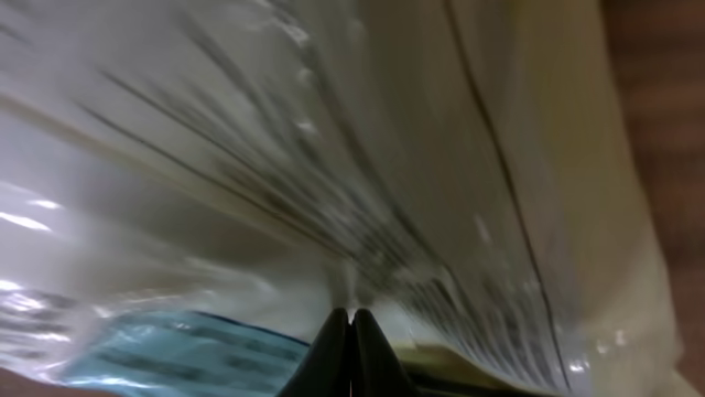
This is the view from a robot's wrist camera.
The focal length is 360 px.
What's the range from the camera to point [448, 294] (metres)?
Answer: 0.104 m.
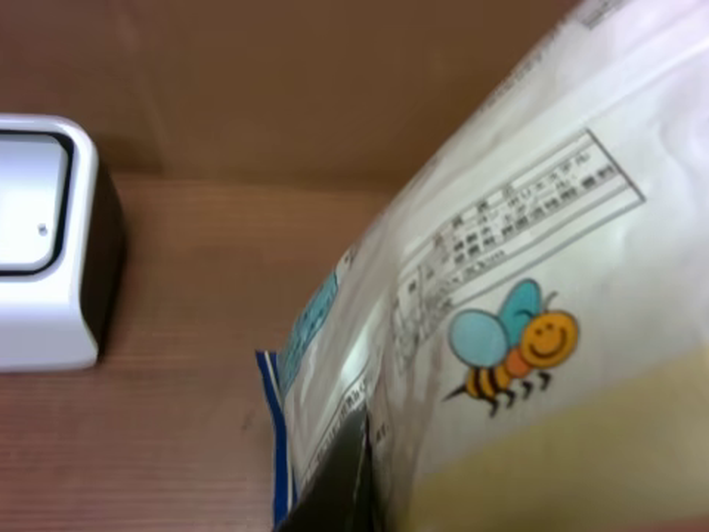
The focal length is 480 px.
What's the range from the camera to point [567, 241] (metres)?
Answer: 0.075 m.
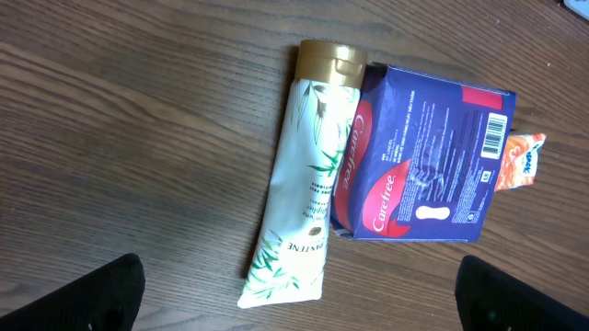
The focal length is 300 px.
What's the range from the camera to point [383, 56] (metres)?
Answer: 0.244 m.
